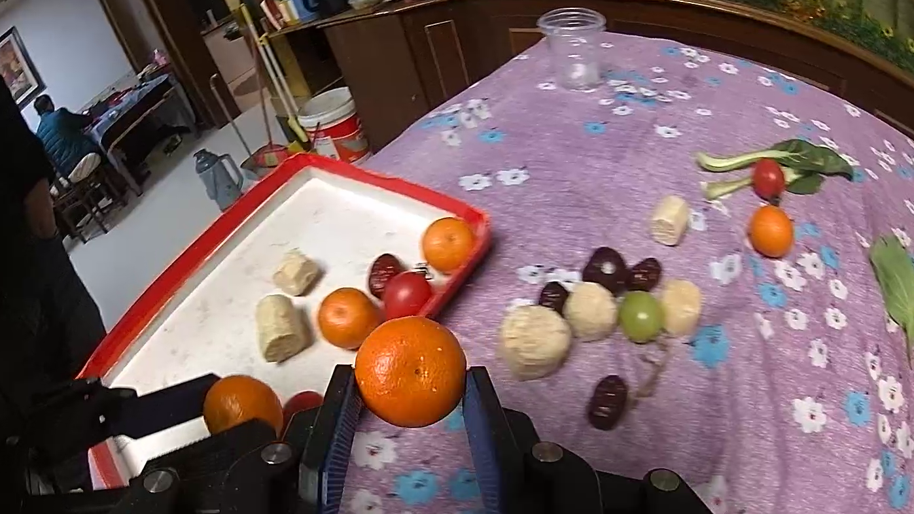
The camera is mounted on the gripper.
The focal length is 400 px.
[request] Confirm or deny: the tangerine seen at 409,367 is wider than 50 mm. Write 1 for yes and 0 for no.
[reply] 0
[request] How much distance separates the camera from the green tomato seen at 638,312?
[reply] about 18.7 cm
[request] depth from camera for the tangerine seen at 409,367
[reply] about 10.9 cm
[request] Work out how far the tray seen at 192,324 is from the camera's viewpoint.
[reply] about 28.8 cm
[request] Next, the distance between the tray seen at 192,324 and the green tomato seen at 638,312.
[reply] about 31.2 cm
